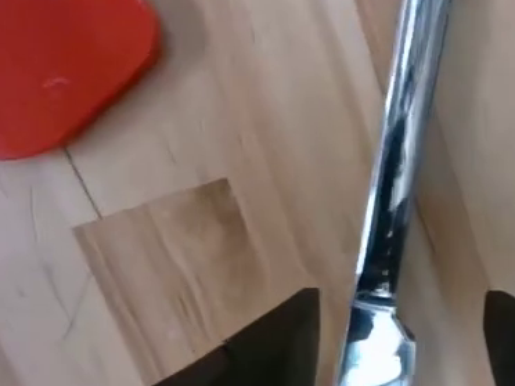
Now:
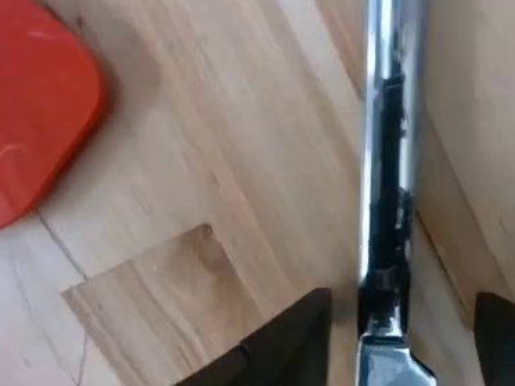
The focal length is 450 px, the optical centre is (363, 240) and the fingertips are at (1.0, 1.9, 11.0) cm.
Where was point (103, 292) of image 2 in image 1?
[114, 232]
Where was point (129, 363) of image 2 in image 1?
[127, 304]
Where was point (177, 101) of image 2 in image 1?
[219, 66]
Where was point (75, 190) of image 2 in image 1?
[106, 131]
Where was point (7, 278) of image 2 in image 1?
[21, 206]
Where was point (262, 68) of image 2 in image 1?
[299, 46]
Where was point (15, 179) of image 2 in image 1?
[55, 111]
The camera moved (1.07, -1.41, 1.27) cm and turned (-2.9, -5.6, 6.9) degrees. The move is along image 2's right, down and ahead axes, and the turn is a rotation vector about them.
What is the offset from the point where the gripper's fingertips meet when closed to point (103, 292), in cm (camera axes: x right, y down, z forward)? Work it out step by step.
In image 1: (114, 232)
Lens distortion: small
Corrected for the turn = (114, 232) rotated by (2.9, 5.6, -6.9) degrees = (168, 236)
Shift in x = 168 - 103 = 65 px
Pixels from centre = 168 - 363 = -195 px
Depth = (focal length × move right - pixels from centre × move ahead) / shift = (450 × 1.07 - (-195) × 1.27) / 65 = (481.5 - (-247.65)) / 65 = 729.15 / 65 = 11.2 cm
Right of the camera = (x - centre x) × depth / focal length = (103 - 363) × 11.2 / 450 = -6.5 cm
Down from the camera = (y - centre y) × depth / focal length = (292 - 240) × 11.2 / 450 = 1.3 cm
From the fingertips = (right, down, depth) - fingertips = (-6.5, 1.3, 11.2) - (1.0, 1.9, 11.0) = (-7.5, -0.6, 0.2) cm
If I closed now, would that point be between the fingertips? no
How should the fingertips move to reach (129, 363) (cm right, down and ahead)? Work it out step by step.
In image 1: (127, 304)
Lens distortion: small
Corrected for the turn = (127, 304) rotated by (2.9, 5.6, -6.9) degrees = (189, 303)
Shift in x = 189 - 129 = 60 px
Pixels from centre = 189 - 363 = -174 px
Depth = (focal length × move right - pixels from centre × move ahead) / shift = (450 × 1.07 - (-174) × 1.27) / 60 = (481.5 - (-220.98)) / 60 = 702.48 / 60 = 11.7 cm
Right of the camera = (x - centre x) × depth / focal length = (129 - 363) × 11.7 / 450 = -6.1 cm
Down from the camera = (y - centre y) × depth / focal length = (363 - 240) × 11.7 / 450 = 3.2 cm
From the fingertips = (right, down, depth) - fingertips = (-6.1, 3.2, 11.7) - (1.0, 1.9, 11.0) = (-7.1, 1.3, 0.7) cm
If I closed now, would that point be between the fingertips? no
